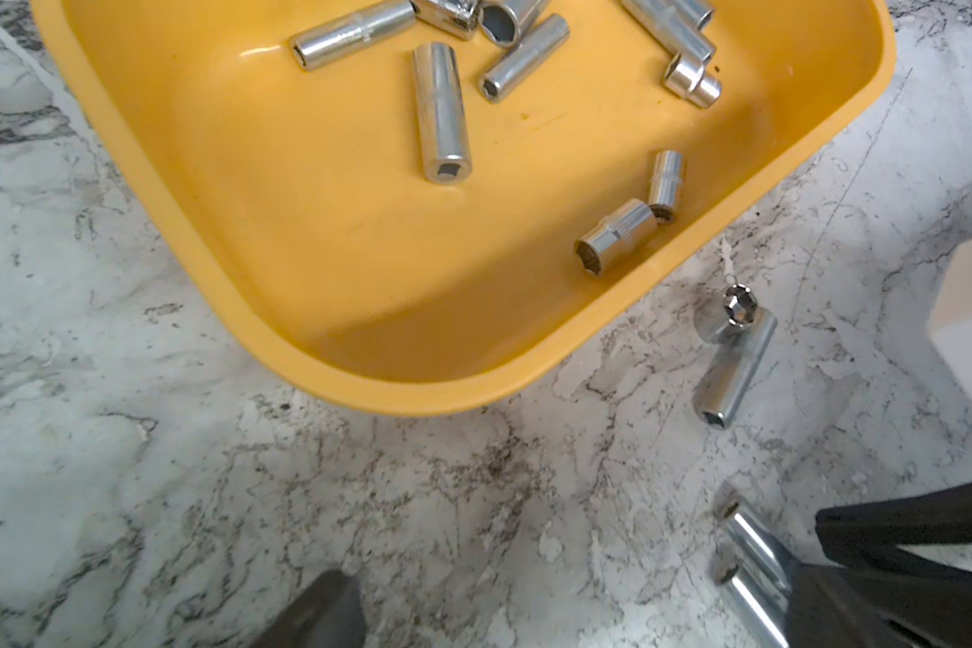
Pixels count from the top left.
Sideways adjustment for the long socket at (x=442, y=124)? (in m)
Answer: left: 0.041 m
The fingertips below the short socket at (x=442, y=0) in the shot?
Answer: yes
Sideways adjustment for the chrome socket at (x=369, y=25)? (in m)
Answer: left: 0.069 m
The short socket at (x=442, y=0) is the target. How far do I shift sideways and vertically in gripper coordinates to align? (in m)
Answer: left: 0.045 m, up: 0.076 m
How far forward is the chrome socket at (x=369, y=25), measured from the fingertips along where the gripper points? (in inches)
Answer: ~6.1 in
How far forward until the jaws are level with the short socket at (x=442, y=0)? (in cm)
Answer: ~16.8 cm
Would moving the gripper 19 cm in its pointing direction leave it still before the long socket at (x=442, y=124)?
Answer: no
